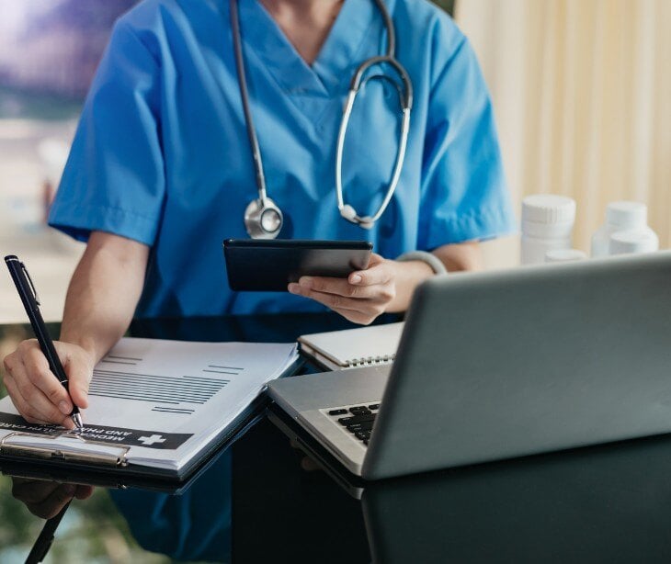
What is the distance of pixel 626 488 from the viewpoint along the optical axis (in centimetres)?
66

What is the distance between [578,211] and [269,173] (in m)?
1.12

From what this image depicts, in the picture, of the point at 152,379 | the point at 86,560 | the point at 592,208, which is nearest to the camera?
the point at 86,560

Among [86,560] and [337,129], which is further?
[337,129]

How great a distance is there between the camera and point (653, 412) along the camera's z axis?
70 cm

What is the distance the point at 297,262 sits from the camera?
2.94 feet

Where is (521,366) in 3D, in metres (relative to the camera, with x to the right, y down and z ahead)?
(0.12, 0.06, 0.62)

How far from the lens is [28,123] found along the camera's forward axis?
7.14 ft

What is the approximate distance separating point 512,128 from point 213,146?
1126 millimetres

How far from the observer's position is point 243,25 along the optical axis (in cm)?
128

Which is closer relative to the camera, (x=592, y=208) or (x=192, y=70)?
(x=192, y=70)

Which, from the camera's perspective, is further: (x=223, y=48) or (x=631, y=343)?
(x=223, y=48)

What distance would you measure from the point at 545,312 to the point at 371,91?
0.76 meters

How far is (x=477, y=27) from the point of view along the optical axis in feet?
7.04

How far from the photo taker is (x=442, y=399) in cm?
62

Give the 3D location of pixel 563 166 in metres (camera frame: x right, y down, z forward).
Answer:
(0.53, -0.27, 2.18)

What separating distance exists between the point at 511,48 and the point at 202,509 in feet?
5.59

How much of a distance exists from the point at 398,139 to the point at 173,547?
0.81m

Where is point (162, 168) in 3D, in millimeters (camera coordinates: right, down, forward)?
(-229, -150, 1232)

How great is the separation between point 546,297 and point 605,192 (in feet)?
5.35

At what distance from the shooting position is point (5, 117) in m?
2.17

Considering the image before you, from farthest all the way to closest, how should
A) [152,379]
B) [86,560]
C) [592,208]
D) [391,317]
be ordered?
[592,208], [391,317], [152,379], [86,560]

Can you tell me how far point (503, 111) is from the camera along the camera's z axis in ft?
7.16
